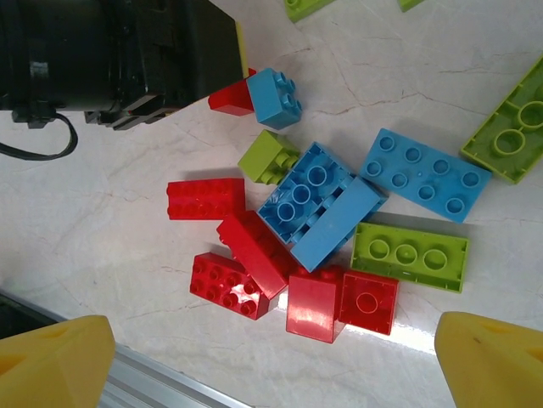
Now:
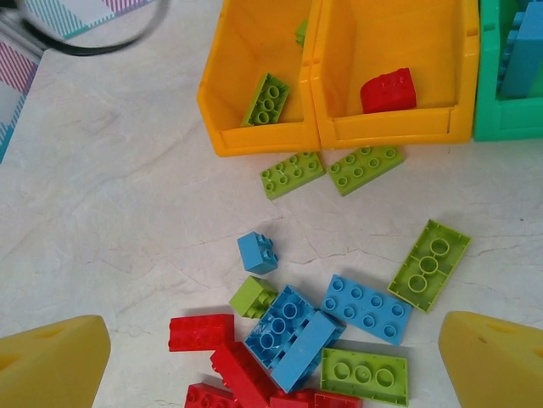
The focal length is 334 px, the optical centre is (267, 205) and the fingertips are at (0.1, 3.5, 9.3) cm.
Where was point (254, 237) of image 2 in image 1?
[270, 76]
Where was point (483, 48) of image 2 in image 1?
out of view
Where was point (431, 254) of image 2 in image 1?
[541, 99]
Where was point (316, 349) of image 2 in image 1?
[352, 225]
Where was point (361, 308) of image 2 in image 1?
[417, 174]
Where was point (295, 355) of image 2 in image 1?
[323, 231]
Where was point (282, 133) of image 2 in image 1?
out of view
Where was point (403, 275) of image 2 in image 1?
[488, 131]
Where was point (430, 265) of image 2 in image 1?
[538, 115]
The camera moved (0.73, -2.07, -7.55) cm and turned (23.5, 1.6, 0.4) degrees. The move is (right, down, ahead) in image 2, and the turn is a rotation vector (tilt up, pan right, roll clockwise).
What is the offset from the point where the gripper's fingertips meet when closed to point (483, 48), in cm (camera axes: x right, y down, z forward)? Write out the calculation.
In image 1: out of view, so can't triangulate
Depth by eye ≈ 22.2 cm
Right of the camera ≈ 14.5 cm
Down from the camera ≈ -10.5 cm
Offset = (right, down, depth) − fingertips = (14.5, -10.5, 22.2) − (0.1, 3.5, 9.3) = (14.4, -14.0, 12.9) cm
Would closing now pinch that exact spot? no
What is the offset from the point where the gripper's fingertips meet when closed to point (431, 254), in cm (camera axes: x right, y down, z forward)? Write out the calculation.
In image 1: (541, 99)
Lens distortion: small
With the camera's turn undone = (541, 99) rotated by (-23.5, -1.6, -0.4) degrees = (514, 238)
Parallax in x = 514 − 431 = 83 px
Pixels from centre = 514 − 267 = 247 px
Depth = (focal length × move right − pixels from centre × move ahead) ÷ parallax = (334 × 0.73 − 247 × (-7.55)) ÷ 83 = (243.82 − (-1864.85)) ÷ 83 = 2108.67 ÷ 83 = 25.4 cm
Right of the camera = (x − centre x) × depth ÷ focal length = (431 − 267) × 25.4 ÷ 334 = 12.5 cm
Down from the camera = (y − centre y) × depth ÷ focal length = (254 − 205) × 25.4 ÷ 334 = 3.7 cm
Offset = (right, down, depth) − fingertips = (12.5, 3.7, 25.4) − (0.1, 3.5, 9.3) = (12.4, 0.2, 16.1) cm
Would closing now pinch that exact spot? no
